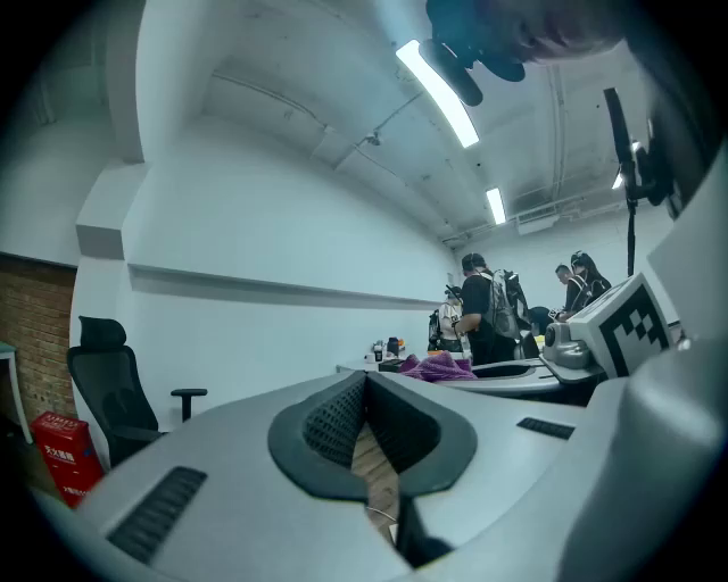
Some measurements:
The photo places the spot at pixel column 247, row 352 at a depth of 1.16 meters.
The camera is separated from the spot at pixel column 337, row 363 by 1.66 meters.
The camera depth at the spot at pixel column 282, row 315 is 1.42 meters.
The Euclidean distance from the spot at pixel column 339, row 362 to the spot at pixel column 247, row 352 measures 0.88 meters.
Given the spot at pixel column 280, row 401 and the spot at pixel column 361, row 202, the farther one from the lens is the spot at pixel column 361, row 202.
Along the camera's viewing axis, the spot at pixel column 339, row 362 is 1.67 meters out.
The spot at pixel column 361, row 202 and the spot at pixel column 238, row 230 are 1.53 meters apart.
